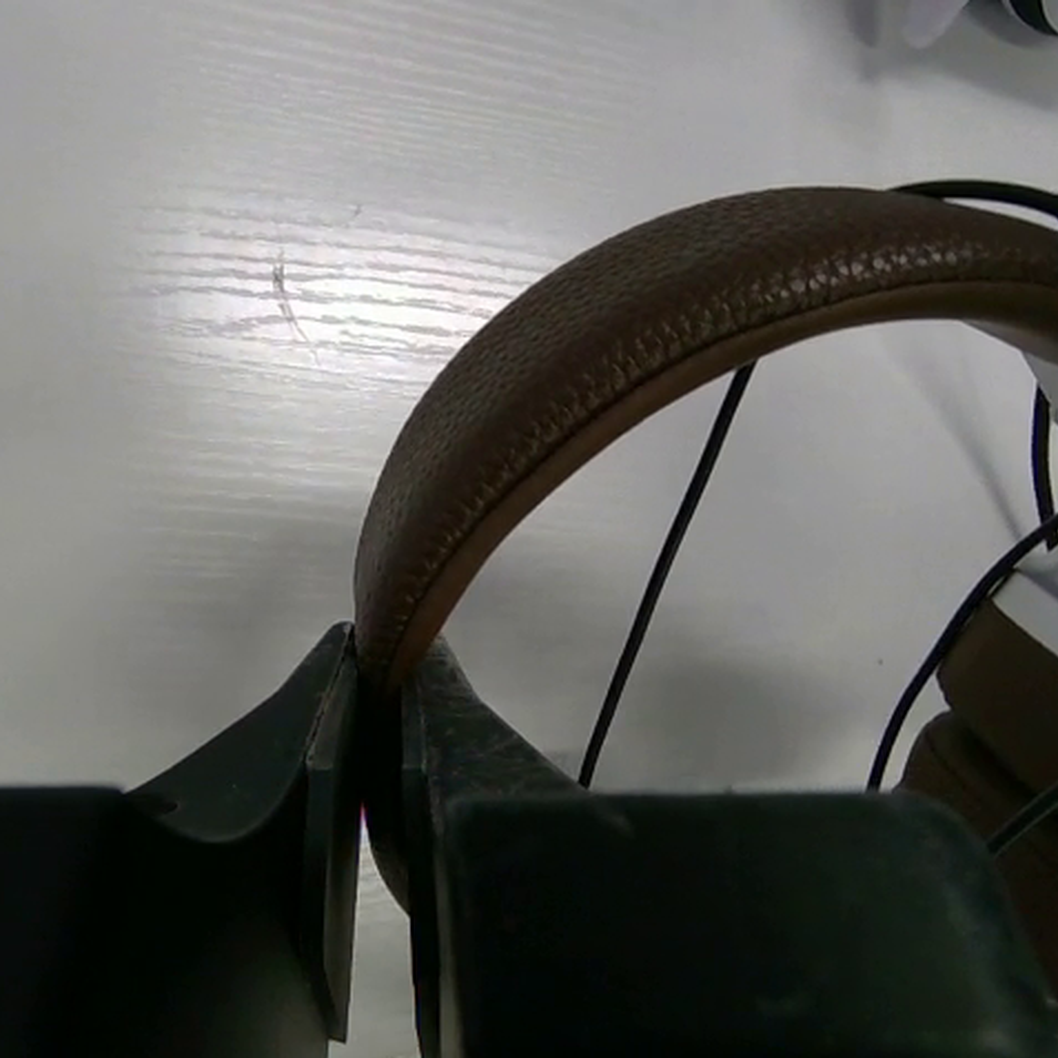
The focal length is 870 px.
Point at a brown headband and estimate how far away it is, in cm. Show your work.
Pixel: (695, 293)
Edge pixels: (364, 522), (1050, 231)
Size in pixels = sqrt((1050 - 364)**2 + (522 - 231)**2) = 745 px
Physical size ~ 9.1 cm
Depth = focal length * physical size / size in pixels = 870 * 9.1 / 745 = 10.6 cm
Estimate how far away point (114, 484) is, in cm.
19.0
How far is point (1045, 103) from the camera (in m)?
0.31
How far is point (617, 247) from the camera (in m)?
0.12
